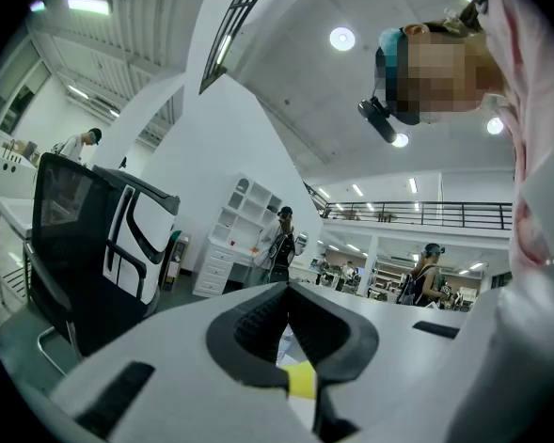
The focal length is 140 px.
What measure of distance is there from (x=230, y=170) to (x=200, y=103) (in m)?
1.349

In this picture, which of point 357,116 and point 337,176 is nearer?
point 357,116

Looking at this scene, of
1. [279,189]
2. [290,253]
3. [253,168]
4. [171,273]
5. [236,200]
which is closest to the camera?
[171,273]

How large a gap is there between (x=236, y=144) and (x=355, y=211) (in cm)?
492.3

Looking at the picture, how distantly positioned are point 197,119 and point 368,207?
19.574 ft

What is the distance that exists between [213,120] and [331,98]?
4005 millimetres

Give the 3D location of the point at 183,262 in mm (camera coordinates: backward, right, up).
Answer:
(-2019, -1480, -670)

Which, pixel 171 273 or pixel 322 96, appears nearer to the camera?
pixel 171 273

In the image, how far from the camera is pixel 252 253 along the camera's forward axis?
91.50 inches

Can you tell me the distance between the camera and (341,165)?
573.4cm

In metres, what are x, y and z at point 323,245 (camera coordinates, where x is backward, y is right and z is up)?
(-5.922, 1.986, -1.037)

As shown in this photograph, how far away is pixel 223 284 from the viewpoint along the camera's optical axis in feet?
5.954

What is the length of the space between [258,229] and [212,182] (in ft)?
3.692

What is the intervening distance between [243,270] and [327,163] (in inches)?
238.65

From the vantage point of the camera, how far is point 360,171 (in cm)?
519.5

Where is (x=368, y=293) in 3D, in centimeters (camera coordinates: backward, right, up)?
(-374.8, 284.4, -234.7)

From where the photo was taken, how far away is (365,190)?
5758 mm

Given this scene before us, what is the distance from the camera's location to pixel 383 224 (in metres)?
3.801

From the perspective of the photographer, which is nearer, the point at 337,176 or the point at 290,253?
the point at 290,253

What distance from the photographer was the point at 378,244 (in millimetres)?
4315

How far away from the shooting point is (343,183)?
6.032 meters

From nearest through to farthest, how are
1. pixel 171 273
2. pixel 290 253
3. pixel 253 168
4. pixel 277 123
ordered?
pixel 171 273
pixel 290 253
pixel 253 168
pixel 277 123

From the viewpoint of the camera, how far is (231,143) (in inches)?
87.84
